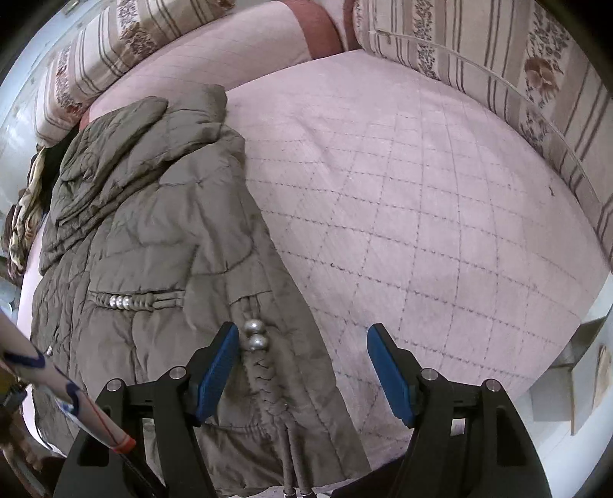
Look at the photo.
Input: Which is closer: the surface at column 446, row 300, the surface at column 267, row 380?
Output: The surface at column 267, row 380
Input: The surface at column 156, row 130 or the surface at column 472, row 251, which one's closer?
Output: The surface at column 472, row 251
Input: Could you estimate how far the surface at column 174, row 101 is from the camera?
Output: ~267mm
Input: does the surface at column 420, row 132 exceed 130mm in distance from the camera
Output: Yes
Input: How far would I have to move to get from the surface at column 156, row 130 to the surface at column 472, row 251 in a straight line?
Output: ~396mm
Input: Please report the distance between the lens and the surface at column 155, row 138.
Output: ~229mm
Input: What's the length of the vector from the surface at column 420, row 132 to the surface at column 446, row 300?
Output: ~230mm
